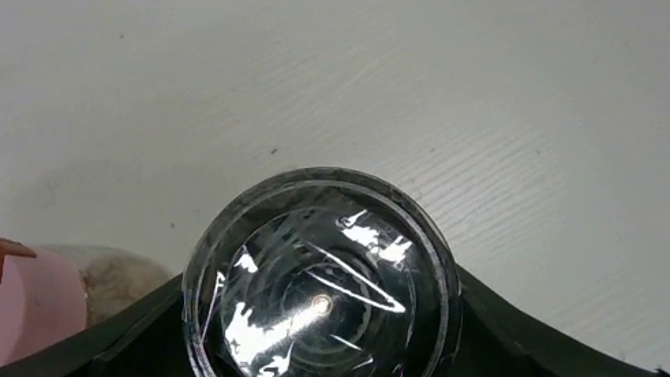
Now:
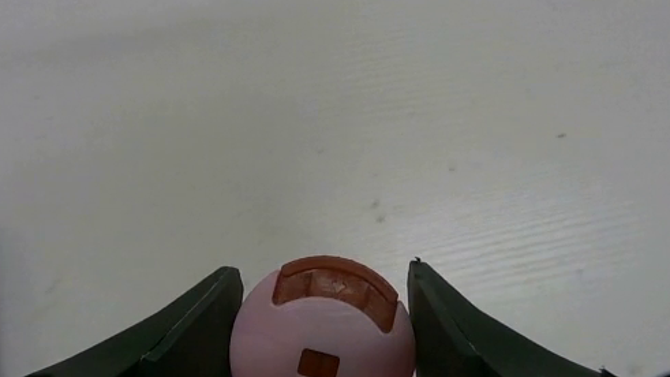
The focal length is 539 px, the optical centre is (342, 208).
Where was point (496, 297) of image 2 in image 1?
hidden
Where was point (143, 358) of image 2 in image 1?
on the gripper
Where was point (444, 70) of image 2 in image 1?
[146, 120]
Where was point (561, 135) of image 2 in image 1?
[281, 149]
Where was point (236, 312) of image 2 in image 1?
on the gripper
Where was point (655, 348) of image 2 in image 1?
hidden
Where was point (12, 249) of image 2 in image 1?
out of view
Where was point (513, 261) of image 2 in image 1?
hidden
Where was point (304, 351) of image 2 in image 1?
moved
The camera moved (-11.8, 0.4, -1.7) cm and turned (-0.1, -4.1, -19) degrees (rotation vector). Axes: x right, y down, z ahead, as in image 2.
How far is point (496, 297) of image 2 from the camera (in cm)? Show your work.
In image 1: hidden, so can't triangulate
Estimated depth ≈ 26.6 cm
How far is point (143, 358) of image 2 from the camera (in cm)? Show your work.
In image 1: it moves with the camera, so can't triangulate
Estimated depth ≈ 8.3 cm
